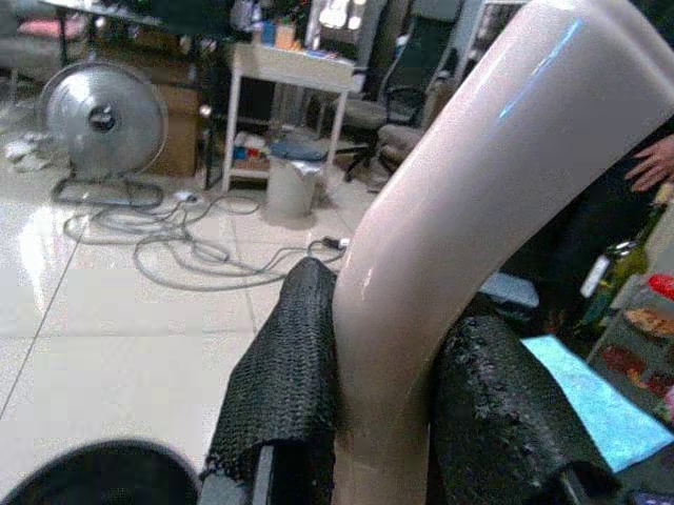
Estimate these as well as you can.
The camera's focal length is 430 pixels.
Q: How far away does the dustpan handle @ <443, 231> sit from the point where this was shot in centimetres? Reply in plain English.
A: The dustpan handle @ <443, 231> sits about 6.4 centimetres away.
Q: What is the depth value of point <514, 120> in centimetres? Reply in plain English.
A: It's roughly 6.1 centimetres from the lens.
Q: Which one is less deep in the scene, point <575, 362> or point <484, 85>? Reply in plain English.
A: Closer: point <484, 85>
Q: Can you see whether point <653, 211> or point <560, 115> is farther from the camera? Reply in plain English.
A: The more distant is point <653, 211>.
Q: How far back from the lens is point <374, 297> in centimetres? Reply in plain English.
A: Its depth is about 6.7 centimetres.
